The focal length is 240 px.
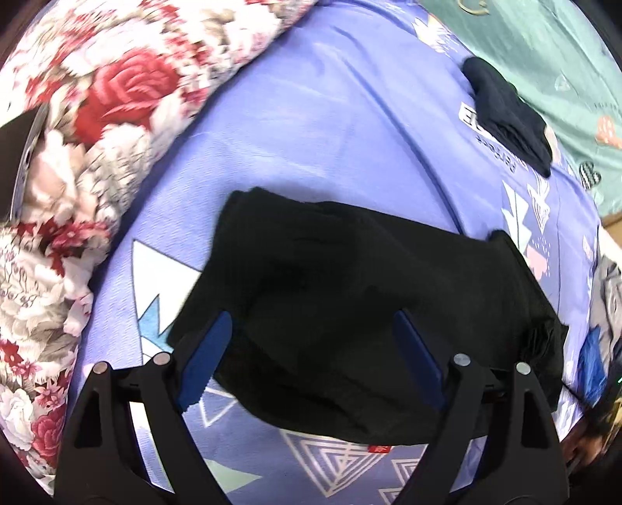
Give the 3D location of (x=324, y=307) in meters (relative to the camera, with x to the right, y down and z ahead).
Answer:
(0.009, 0.038, 0.151)

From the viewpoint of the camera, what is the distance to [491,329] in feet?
0.628

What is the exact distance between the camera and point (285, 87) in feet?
0.713

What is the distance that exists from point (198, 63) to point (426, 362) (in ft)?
0.760

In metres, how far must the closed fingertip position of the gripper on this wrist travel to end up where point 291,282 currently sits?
0.026

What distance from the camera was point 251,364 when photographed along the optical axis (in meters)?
0.138

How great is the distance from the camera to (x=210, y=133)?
18.4cm

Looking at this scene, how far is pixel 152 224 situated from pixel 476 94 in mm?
471

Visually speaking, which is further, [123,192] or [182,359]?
[123,192]

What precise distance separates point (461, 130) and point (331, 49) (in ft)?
0.681

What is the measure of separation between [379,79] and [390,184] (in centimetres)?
15.3

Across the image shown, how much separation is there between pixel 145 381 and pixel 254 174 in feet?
0.558

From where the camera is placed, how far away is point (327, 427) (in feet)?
0.420

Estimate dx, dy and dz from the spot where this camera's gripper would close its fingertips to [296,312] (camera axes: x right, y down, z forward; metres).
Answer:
(-0.008, 0.005, 0.016)

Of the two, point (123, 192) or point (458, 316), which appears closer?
point (123, 192)

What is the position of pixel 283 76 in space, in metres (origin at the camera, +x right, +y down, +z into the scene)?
(-0.030, -0.196, 0.220)

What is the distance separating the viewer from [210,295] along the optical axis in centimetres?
13.2

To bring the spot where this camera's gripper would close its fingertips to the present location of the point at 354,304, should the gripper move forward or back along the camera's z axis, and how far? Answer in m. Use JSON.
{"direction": "forward", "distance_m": 0.024}

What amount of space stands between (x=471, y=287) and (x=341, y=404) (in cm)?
15.6

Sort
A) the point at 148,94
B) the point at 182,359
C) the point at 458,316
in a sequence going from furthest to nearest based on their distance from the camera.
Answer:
1. the point at 458,316
2. the point at 148,94
3. the point at 182,359

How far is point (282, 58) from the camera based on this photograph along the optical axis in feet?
0.741

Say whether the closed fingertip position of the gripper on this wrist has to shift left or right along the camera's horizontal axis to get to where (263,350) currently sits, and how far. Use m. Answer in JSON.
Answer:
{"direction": "left", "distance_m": 0.029}

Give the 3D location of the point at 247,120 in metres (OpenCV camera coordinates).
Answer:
(-0.060, -0.122, 0.198)

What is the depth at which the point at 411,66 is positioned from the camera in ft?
0.825

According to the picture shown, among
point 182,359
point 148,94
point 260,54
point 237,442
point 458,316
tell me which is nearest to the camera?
point 182,359

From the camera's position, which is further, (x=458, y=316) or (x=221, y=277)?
(x=458, y=316)

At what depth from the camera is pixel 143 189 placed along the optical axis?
0.160 metres
